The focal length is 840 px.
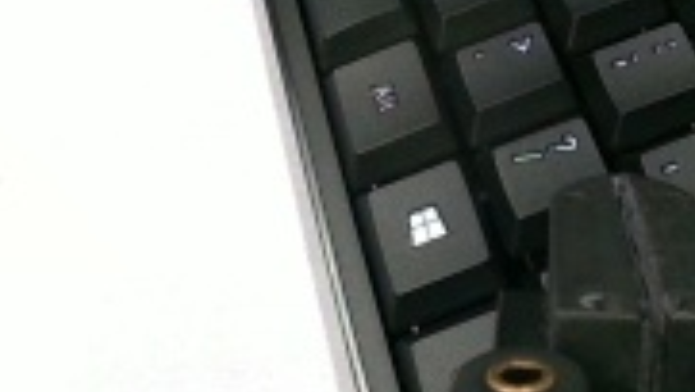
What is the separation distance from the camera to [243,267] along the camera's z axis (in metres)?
0.147

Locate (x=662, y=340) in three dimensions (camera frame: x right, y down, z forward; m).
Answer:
(0.026, 0.012, 0.067)

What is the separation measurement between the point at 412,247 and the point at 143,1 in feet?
0.310

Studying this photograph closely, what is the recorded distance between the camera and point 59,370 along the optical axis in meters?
0.150

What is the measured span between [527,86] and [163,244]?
70mm

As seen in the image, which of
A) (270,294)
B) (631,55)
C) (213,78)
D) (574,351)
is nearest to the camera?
(574,351)

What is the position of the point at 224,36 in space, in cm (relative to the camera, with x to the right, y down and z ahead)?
(-2.3, -3.1, 17.2)

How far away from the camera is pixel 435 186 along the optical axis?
0.401ft

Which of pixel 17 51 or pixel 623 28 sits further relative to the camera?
pixel 17 51

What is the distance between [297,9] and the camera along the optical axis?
0.152 m

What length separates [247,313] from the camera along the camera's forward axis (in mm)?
142

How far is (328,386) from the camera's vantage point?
131 millimetres

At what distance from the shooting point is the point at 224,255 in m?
0.149

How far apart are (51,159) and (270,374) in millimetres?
66

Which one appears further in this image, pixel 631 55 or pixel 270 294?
pixel 270 294

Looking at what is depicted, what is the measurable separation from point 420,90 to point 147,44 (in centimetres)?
7.0

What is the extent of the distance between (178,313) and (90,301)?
1.7cm

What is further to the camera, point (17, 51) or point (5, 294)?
point (17, 51)

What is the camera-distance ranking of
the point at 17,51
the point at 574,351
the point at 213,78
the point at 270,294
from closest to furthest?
the point at 574,351 → the point at 270,294 → the point at 213,78 → the point at 17,51

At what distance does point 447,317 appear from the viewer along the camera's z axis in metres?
0.115

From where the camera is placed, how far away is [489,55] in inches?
5.05

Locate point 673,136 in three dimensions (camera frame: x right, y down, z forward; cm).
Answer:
(4.7, -0.9, 11.5)
